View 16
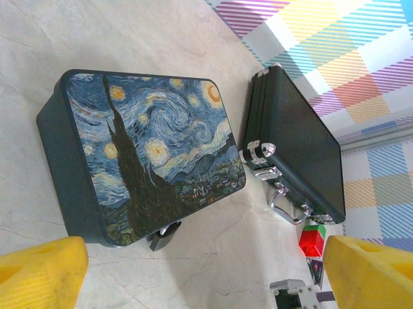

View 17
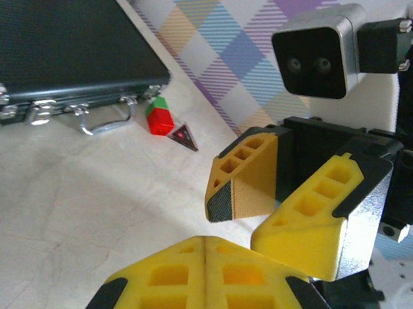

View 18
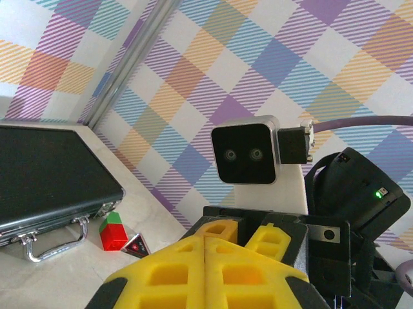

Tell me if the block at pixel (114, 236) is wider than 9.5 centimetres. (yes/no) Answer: no
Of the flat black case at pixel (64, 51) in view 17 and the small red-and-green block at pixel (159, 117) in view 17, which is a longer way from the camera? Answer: the small red-and-green block
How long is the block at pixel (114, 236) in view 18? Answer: 6.3 centimetres
